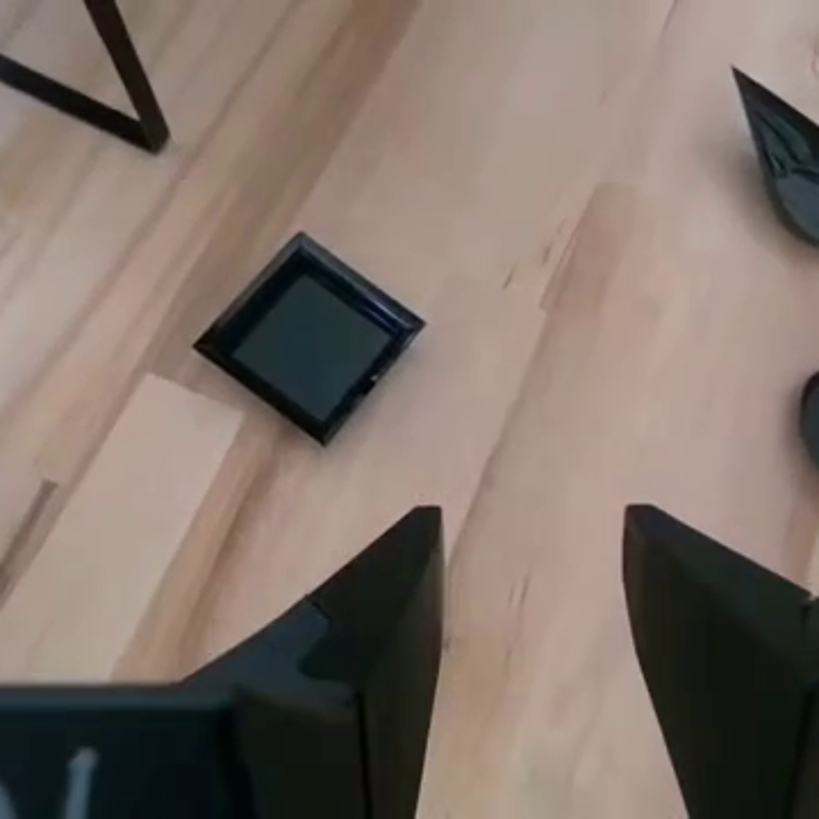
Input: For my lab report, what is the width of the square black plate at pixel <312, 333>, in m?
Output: 0.060 metres
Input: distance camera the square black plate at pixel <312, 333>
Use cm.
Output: 28.8 centimetres
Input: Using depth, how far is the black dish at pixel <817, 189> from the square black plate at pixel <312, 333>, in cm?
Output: 23.7 centimetres
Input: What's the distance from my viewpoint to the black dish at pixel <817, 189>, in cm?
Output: 33.6 centimetres
